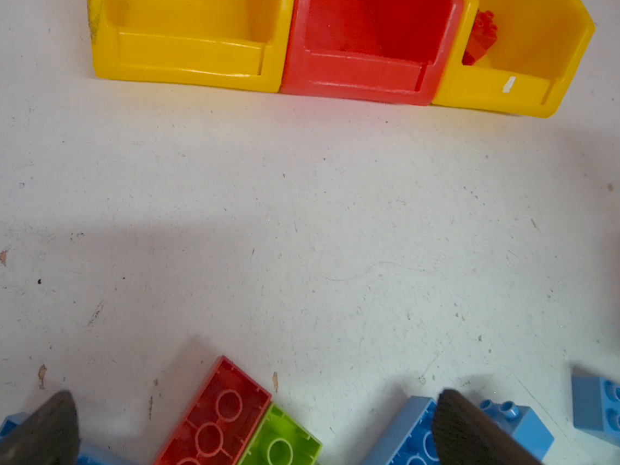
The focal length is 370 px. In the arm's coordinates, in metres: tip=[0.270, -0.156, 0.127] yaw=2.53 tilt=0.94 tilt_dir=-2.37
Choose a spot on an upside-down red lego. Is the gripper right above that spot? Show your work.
Upside-down red lego: pixel (207, 442)
Where the gripper would land: (201, 406)
Gap right in the picture ≈ 0.004 m
Gap up in the picture ≈ -0.014 m
Picture right, in the arm's axes = (cos(yaw), sin(yaw)) = (cos(2.53), sin(2.53)) = (-0.819, 0.574)
Picture up, in the arm's axes = (-sin(yaw), cos(yaw)) = (-0.574, -0.819)
Move = gap right × picture right + gap up × picture up = 0.004 × (-0.819, 0.574) + (-0.014) × (-0.574, -0.819) = (0.005, 0.014) m
Goal = tip + move = (0.270, -0.156) + (0.005, 0.014) = (0.275, -0.142) m
Distance to move = √(0.005² + 0.014²) = 0.015 m
Lined up (within 0.02 m)? 0.015 < 0.02, so yes
